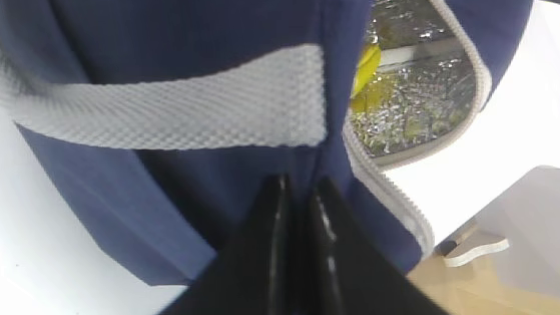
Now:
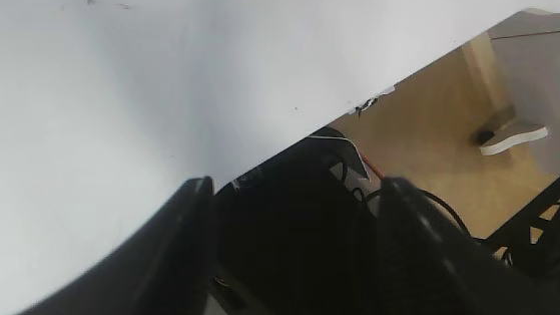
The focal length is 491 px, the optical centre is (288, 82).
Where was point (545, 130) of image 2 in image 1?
[506, 243]
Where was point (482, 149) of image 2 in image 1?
[446, 261]
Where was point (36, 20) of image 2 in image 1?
[65, 200]
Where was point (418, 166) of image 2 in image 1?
hidden
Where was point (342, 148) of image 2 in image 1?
hidden
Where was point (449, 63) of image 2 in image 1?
hidden
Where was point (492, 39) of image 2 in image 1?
hidden
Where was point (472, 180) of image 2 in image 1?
[436, 293]
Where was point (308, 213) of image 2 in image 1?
out of view
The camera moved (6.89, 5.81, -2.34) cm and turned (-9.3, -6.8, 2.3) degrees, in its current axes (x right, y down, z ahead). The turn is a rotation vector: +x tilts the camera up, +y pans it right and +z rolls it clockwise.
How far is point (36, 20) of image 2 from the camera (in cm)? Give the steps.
In image 1: (65, 200)
Lens distortion: small
Without the rotation = (65, 200) rotated by (9.3, 6.8, -2.3) degrees = (140, 122)
Shift in x = 140 - 36 = 104 px
Pixels from centre = 140 - 288 = -148 px
Depth = (focal length × move right - pixels from centre × move ahead) / shift = (491 × 6.89 - (-148) × (-2.34)) / 104 = (3382.99 - 346.32) / 104 = 3036.67 / 104 = 29.2 cm
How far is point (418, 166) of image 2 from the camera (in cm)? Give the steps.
In image 1: hidden, so can't triangulate
Depth ≈ 130.7 cm
